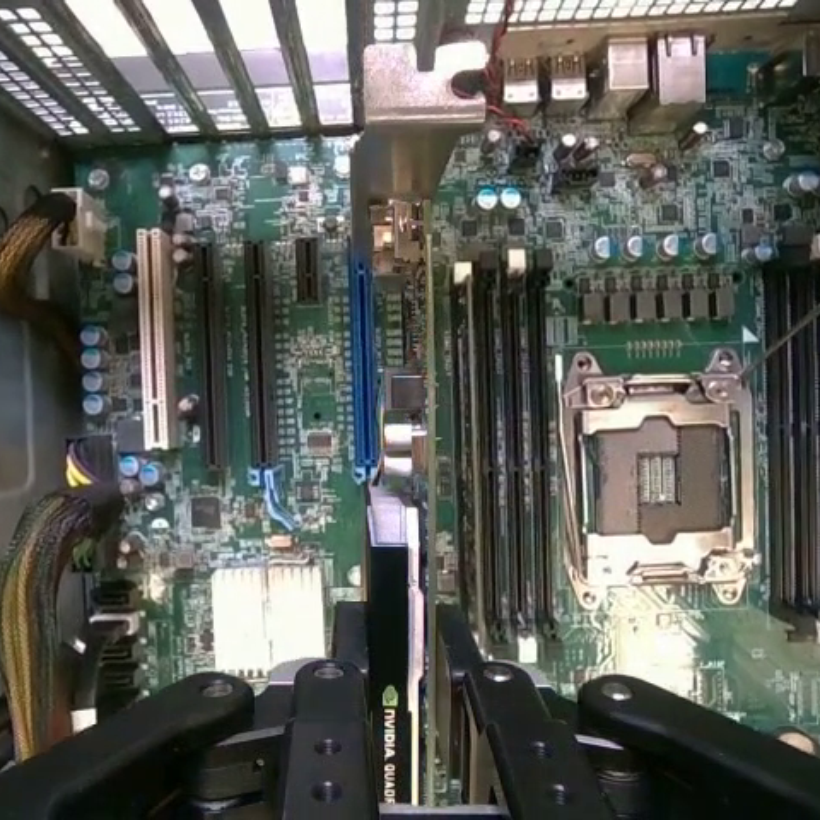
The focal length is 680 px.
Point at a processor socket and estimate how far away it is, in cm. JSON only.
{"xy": [660, 487], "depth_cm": 26.6}
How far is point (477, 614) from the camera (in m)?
0.267
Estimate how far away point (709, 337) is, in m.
0.265
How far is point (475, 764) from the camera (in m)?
0.104
